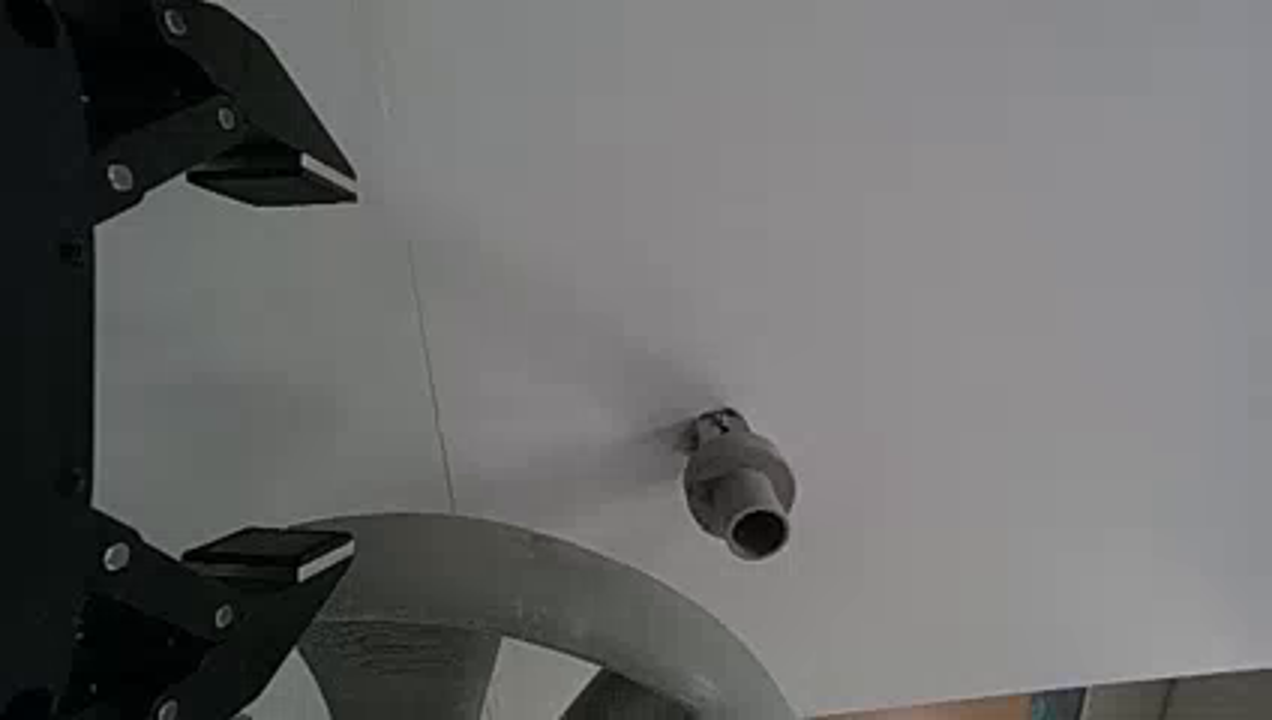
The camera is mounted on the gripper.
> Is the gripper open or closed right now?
The gripper is open, with its two fingers spread apart.
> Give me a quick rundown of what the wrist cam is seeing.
Two black gripper fingers come in from the left over a plain pale surface. A small gray part with a round hollow end sits on the surface, and a larger gray ring with spokes is partly in view at the bottom. A strip of something brownish shows at the lower right edge.
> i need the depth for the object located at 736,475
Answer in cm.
37.7 cm.
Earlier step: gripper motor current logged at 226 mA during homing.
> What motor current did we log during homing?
226 mA
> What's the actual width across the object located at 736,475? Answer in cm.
6.7 cm.
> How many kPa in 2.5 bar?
250 kPa
